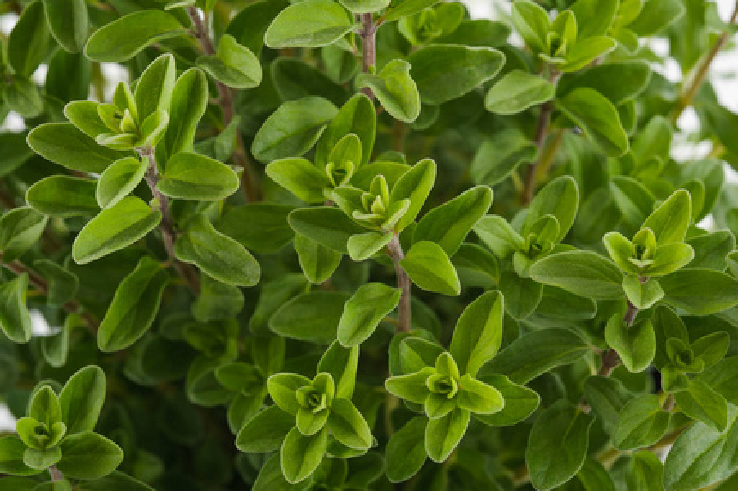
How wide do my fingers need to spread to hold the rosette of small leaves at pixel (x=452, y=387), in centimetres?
Close to 2.5cm.
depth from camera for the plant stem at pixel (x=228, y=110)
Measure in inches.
About 11.2in.
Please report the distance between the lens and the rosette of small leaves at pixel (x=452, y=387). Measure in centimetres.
Approximately 24.8cm.
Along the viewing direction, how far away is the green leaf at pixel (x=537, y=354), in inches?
Roughly 10.2in.
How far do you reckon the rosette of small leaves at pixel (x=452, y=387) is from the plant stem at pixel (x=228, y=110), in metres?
They're about 0.079m apart.
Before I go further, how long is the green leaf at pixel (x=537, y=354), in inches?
It comes to about 0.8in.
